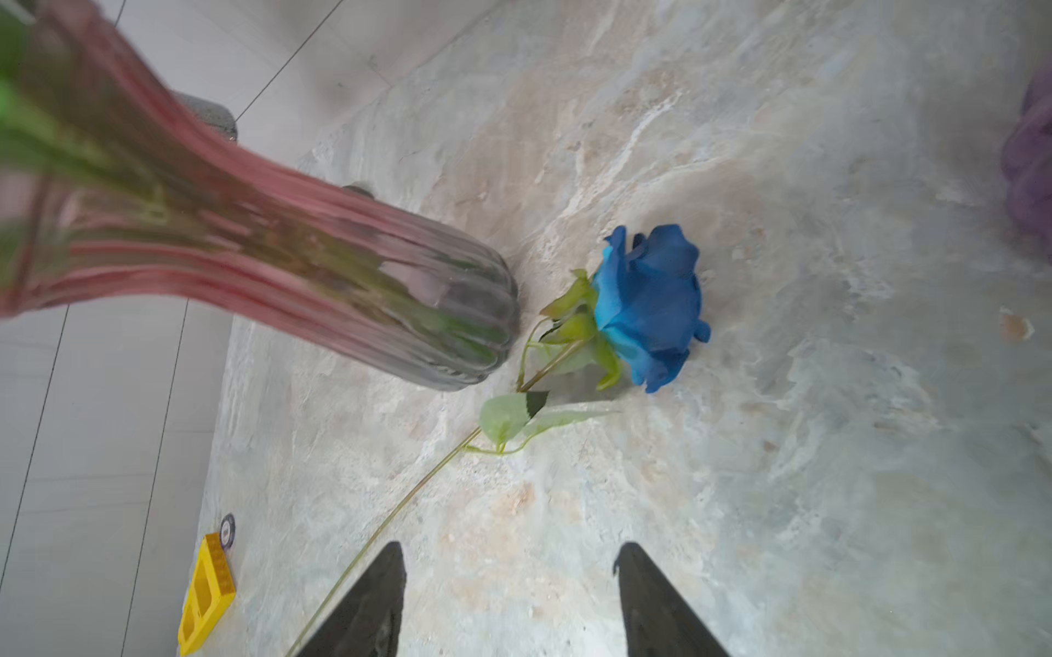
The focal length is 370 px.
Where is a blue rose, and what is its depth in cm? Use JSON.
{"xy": [648, 306], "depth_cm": 15.8}
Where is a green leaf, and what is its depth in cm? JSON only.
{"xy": [498, 422], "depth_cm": 20.9}
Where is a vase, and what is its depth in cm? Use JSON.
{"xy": [243, 256], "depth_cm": 14.8}
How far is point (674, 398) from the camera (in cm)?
20.5
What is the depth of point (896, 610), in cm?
14.5
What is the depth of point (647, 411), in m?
0.213
